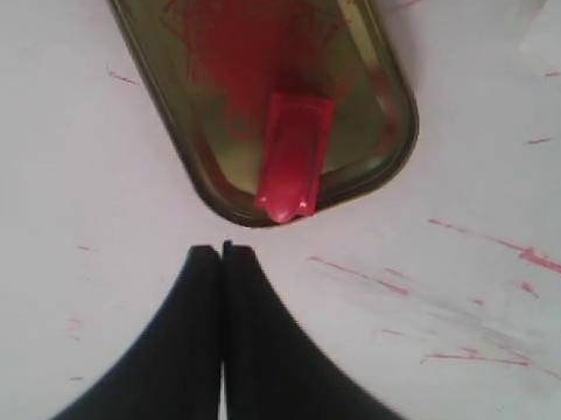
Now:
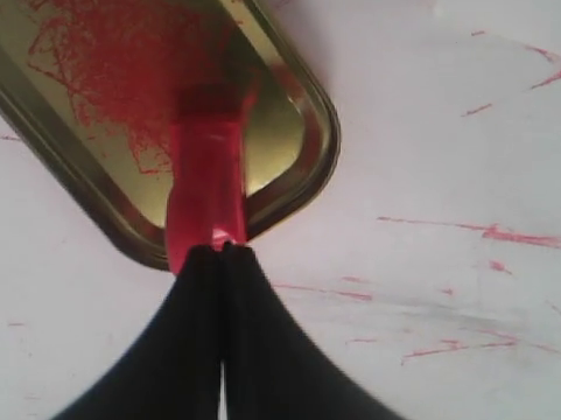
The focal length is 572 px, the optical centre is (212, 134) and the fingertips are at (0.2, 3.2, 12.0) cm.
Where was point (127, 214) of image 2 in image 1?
[210, 168]
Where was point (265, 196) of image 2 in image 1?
[335, 178]
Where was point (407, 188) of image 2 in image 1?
[462, 197]
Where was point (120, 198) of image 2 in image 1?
[208, 154]
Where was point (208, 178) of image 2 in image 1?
[298, 144]
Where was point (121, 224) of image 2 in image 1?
[203, 177]
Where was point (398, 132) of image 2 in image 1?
[465, 145]
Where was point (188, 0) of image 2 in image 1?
out of view
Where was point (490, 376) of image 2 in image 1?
[499, 391]
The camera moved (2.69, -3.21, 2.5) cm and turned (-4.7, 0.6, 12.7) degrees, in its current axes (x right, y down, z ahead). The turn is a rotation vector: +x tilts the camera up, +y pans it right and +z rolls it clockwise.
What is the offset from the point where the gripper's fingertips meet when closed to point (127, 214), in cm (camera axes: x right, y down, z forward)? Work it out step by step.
Match in image 1: (210, 168)
Lens distortion: small
Corrected for the turn = (210, 168) rotated by (4.7, -0.6, -12.7) degrees = (206, 122)
Disparity in y = 122 - 214 = -92 px
Pixels from centre = 122 - 134 = -12 px
Depth = (focal length * move down - pixels from centre * move ahead) / disparity = (572 * (-3.21) - (-12) * 2.5) / (-92) = (-1836.12 - (-30)) / (-92) = -1806.12 / (-92) = 19.6 cm
Right of the camera = (x - centre x) * depth / focal length = (127 - 212) * 19.6 / 572 = -2.9 cm
Down from the camera = (y - centre y) * depth / focal length = (214 - 134) * 19.6 / 572 = 2.7 cm
Offset = (right, down, depth) - fingertips = (-2.9, 2.7, 19.6) - (0.2, 3.2, 12.0) = (-3.1, -0.5, 7.6) cm
Between the fingers? no
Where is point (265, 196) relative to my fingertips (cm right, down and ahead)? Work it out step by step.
Match in image 1: (335, 178)
Lens distortion: small
Corrected for the turn = (335, 178) rotated by (4.7, -0.6, -12.7) degrees = (330, 104)
Disparity in y = 104 - 196 = -92 px
Pixels from centre = 104 - 134 = -30 px
Depth = (focal length * move down - pixels from centre * move ahead) / disparity = (572 * (-3.21) - (-30) * 2.5) / (-92) = (-1836.12 - (-75)) / (-92) = -1761.12 / (-92) = 19.1 cm
Right of the camera = (x - centre x) * depth / focal length = (265 - 212) * 19.1 / 572 = 1.8 cm
Down from the camera = (y - centre y) * depth / focal length = (196 - 134) * 19.1 / 572 = 2.1 cm
Offset = (right, down, depth) - fingertips = (1.8, 2.1, 19.1) - (0.2, 3.2, 12.0) = (1.6, -1.1, 7.1) cm
Between the fingers? no
